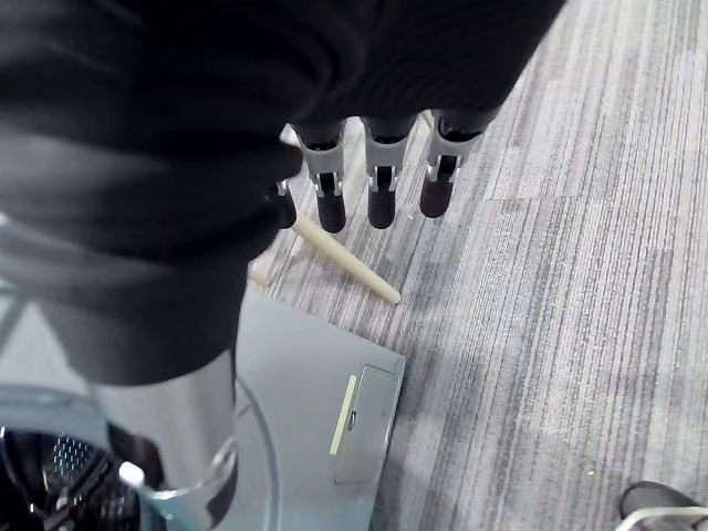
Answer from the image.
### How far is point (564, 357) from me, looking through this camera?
43.8 centimeters

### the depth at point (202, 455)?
7.4 centimeters

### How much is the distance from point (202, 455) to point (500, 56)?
10.1 centimeters

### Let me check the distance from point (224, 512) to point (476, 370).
45.0 centimeters

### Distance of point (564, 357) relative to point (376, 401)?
24.1 centimeters

